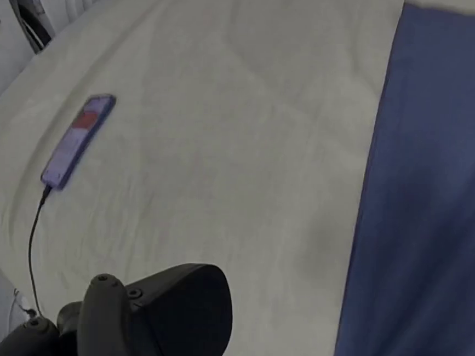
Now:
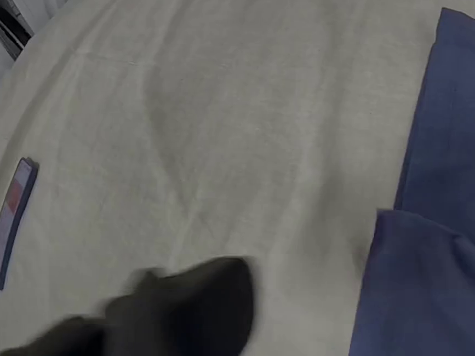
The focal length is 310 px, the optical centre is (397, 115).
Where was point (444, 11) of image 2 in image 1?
[406, 1]
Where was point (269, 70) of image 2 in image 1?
[314, 30]
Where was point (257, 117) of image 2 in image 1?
[312, 48]
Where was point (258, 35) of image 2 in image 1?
[301, 16]
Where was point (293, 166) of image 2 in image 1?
[337, 63]
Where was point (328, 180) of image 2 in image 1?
[356, 66]
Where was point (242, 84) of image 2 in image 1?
[299, 36]
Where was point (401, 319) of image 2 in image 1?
[397, 110]
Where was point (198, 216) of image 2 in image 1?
[284, 88]
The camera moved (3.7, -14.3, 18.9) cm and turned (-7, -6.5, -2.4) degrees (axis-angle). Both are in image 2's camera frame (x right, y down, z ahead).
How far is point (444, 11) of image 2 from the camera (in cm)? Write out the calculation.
In image 1: (406, 1)
Lens distortion: small
With the camera's turn undone = (406, 1) rotated by (7, 6.5, 2.4) degrees = (449, -45)
Shift in y = -45 - 11 = -56 px
Pixels from centre = -45 - 115 = -160 px
Depth = (focal length * move down - pixels from centre * move ahead) / shift = (310 * (-14.3) - (-160) * 18.9) / (-56) = (-4433 - (-3024)) / (-56) = -1409 / (-56) = 25.2 cm
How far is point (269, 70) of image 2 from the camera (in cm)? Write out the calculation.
In image 1: (314, 30)
Lens distortion: too large to triangulate
Depth by eye ≈ 23.3 cm
